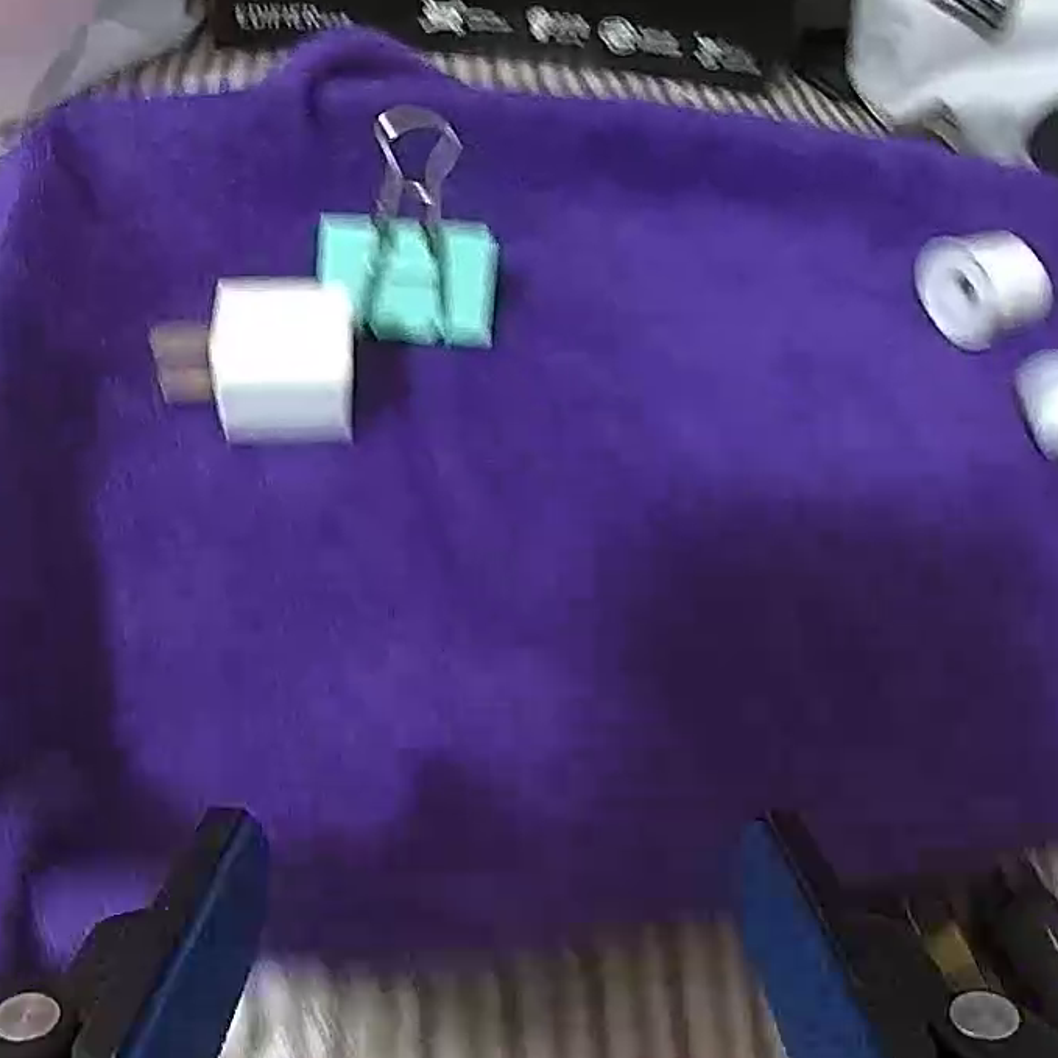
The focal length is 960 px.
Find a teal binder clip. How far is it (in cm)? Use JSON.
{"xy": [419, 278], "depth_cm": 22.3}
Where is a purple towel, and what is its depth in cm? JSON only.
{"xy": [661, 566], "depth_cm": 20.9}
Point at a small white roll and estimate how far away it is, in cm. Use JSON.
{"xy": [982, 285], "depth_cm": 24.8}
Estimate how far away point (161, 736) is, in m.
0.175
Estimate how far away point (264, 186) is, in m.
0.231
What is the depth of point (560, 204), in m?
0.258
